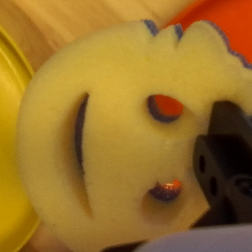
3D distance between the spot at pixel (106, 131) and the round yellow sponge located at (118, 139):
0.005 meters
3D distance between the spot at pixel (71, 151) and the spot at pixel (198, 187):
0.051 meters
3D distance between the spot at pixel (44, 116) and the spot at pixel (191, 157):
0.057 meters
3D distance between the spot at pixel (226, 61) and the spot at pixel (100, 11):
0.144 meters
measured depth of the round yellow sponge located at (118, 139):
0.163 meters
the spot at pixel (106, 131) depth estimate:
0.162 meters
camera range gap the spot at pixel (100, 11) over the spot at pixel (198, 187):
0.107 meters
